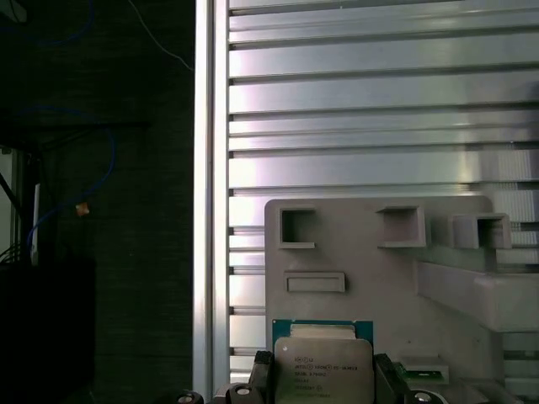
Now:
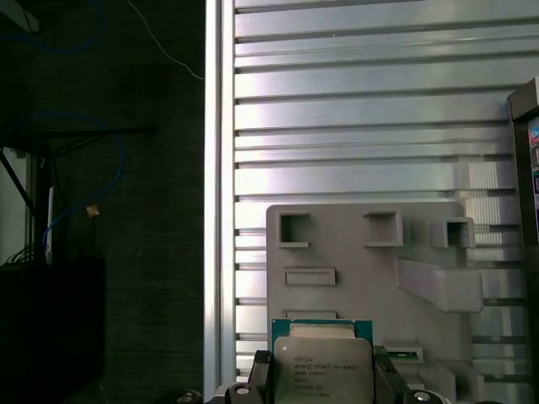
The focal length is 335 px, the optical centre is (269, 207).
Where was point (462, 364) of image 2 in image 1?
[492, 383]
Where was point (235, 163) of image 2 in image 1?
[229, 152]
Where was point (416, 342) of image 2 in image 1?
[439, 358]
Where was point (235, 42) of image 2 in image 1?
[229, 15]
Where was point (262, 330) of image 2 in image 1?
[260, 343]
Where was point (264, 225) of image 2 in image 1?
[262, 223]
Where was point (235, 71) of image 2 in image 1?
[229, 48]
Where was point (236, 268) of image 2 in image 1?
[230, 272]
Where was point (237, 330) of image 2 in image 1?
[231, 343]
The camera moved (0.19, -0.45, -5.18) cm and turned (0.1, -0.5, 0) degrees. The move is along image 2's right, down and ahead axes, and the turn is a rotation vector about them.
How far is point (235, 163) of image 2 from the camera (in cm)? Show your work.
Same point in image 1: (229, 152)
Lens distortion: small
Corrected for the turn = (229, 152) rotated by (-0.1, 0.5, 0) degrees = (232, 153)
Shift in y = 153 - 163 = -10 px
Pixels from centre = 153 - 207 = -54 px
Depth = (focal length * move down - pixels from centre * move ahead) / shift = (335 * (-0.45) - (-54) * (-5.18)) / (-10) = (-150.75 - 279.72) / (-10) = -430.47 / (-10) = 43.0 cm
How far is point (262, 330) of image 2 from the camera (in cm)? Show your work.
Same point in image 1: (260, 343)
Lens distortion: small
Corrected for the turn = (260, 343) rotated by (-0.1, 0.5, 0) degrees = (263, 344)
Shift in y = 344 - 330 = 14 px
Pixels from centre = 344 - 207 = 137 px
Depth = (focal length * move down - pixels from centre * move ahead) / shift = (335 * (-0.45) - 137 * (-5.18)) / 14 = (-150.75 - (-709.66)) / 14 = 558.91 / 14 = 39.9 cm
